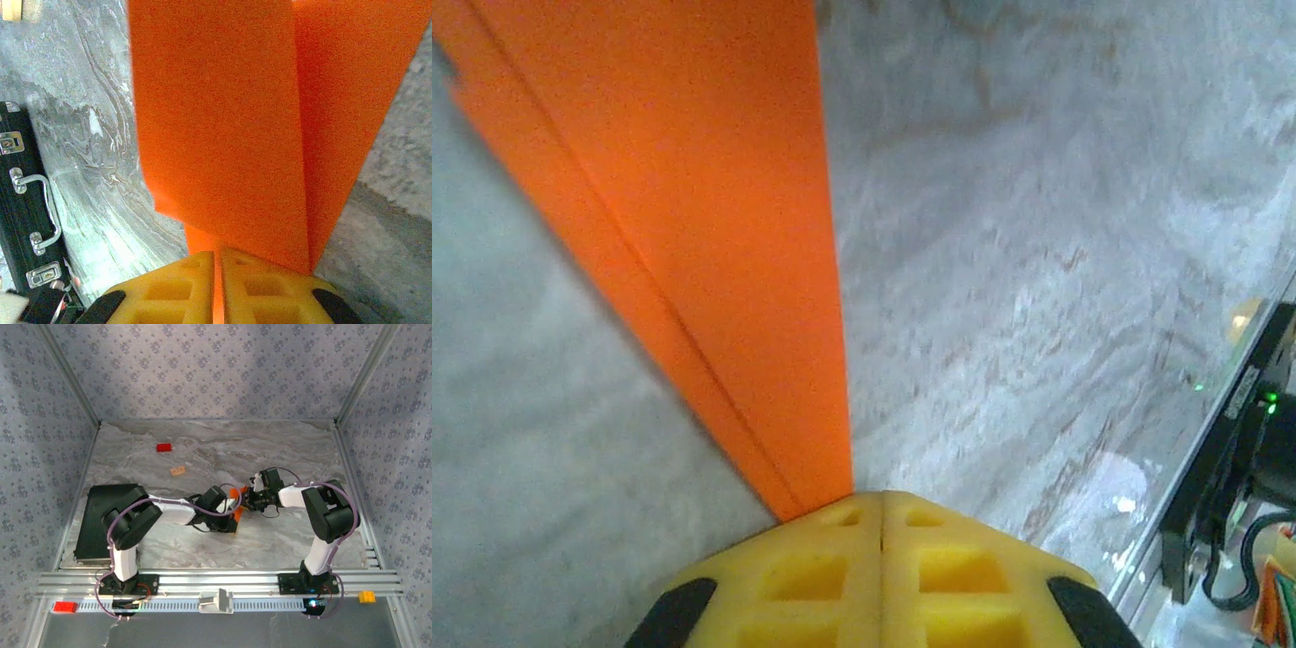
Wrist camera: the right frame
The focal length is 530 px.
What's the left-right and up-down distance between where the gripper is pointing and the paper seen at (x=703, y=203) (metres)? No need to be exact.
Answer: For the TCP to aim directly at the paper seen at (x=703, y=203), the required in-plane correction is 0.02 meters to the left and 0.06 meters up.
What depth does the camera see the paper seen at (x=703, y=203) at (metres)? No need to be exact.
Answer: Along the camera's viewing axis, the paper seen at (x=703, y=203) is 0.06 meters out.
